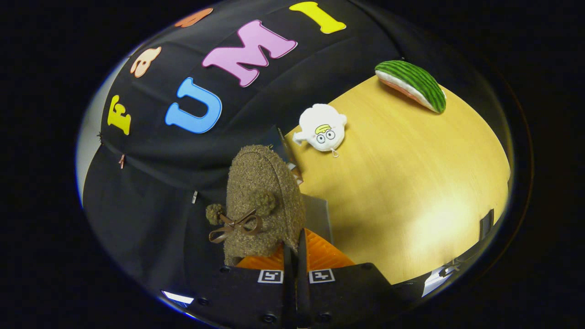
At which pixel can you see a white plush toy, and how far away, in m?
(322, 128), 0.459 m

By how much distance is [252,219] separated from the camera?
0.113m

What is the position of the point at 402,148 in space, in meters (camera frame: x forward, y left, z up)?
(0.340, -0.298, 0.071)

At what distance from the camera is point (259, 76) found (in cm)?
55.4

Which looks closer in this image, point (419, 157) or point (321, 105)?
point (419, 157)

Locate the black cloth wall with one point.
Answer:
(151, 183)

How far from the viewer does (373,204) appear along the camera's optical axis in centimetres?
34.9

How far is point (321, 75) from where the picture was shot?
59.2 cm

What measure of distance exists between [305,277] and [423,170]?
15.18 inches

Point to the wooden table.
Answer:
(411, 183)

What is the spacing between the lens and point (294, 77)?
58.8 cm

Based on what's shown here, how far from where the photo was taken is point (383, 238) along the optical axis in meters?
0.290

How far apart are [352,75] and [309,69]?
23.9 centimetres

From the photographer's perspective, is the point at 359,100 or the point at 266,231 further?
the point at 359,100

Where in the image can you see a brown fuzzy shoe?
[260,201]

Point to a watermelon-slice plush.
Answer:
(411,84)

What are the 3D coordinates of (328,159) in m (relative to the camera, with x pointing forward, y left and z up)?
(0.523, -0.115, 0.044)

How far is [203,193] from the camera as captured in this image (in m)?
1.075

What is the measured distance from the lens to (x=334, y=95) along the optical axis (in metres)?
0.698

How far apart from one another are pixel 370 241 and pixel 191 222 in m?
1.141

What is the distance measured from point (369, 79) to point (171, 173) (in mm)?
1457

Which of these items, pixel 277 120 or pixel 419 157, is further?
pixel 277 120
